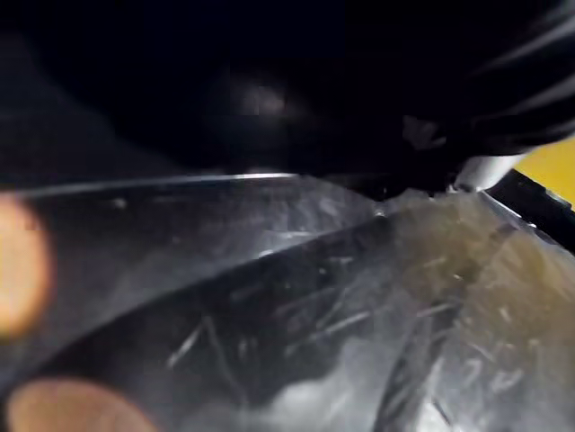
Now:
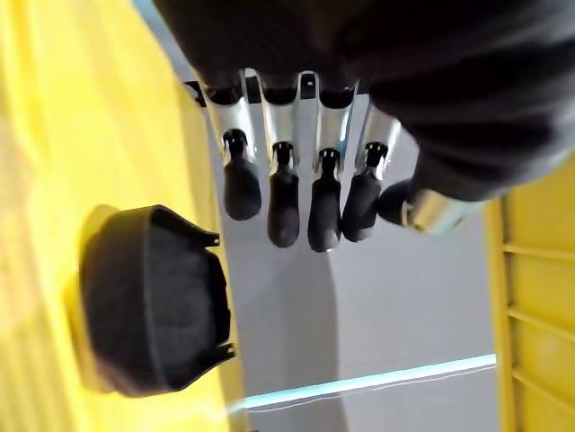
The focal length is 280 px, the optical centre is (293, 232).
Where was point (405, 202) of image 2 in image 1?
on the gripper
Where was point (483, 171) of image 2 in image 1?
on the gripper
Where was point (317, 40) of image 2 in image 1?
on the gripper
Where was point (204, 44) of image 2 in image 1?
on the gripper
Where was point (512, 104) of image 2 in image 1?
on the gripper
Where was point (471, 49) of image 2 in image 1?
on the gripper
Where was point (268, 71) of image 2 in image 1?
on the gripper
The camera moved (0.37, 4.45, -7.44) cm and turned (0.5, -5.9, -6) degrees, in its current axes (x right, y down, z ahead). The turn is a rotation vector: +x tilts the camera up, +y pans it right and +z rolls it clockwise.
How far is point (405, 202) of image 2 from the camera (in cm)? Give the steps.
Same point in image 1: it moves with the camera, so can't triangulate
Estimated depth ≈ 9.7 cm
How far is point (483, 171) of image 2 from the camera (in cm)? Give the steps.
Same point in image 1: it moves with the camera, so can't triangulate
Estimated depth ≈ 6.3 cm
